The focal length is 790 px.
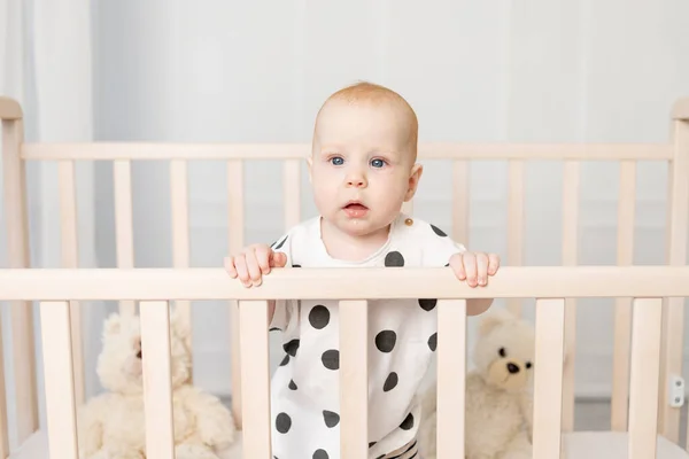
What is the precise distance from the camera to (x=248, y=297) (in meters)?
0.81

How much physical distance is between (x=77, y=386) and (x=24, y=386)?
99 millimetres

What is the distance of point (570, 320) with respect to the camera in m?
1.47

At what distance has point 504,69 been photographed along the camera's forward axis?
2.03 metres

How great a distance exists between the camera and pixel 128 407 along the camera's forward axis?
1419 millimetres

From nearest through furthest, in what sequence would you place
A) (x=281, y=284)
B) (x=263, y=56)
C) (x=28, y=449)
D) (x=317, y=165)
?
(x=281, y=284) < (x=317, y=165) < (x=28, y=449) < (x=263, y=56)

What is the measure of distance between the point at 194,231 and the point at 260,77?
44cm

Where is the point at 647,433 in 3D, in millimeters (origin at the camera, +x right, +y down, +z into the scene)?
(329, 221, 863)

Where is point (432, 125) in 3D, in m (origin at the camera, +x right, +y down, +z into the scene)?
(0.23, -0.27, 2.04)

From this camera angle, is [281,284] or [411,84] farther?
[411,84]

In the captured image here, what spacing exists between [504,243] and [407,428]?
1.06 m

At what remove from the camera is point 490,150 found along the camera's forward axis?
4.84ft

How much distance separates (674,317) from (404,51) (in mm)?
957

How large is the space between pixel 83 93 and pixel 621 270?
129cm

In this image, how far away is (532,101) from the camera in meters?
2.04

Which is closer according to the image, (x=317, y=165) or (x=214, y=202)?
(x=317, y=165)

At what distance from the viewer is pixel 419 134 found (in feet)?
6.59

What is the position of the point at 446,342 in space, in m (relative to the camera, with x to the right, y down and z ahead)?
(0.11, 0.12, 0.83)

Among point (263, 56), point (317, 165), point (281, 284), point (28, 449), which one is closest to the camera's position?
point (281, 284)

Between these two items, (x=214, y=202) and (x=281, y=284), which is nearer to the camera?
(x=281, y=284)

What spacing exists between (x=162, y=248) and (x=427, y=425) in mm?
912

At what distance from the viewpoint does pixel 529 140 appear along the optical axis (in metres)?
2.05

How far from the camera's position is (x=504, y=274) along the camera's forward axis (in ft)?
2.72
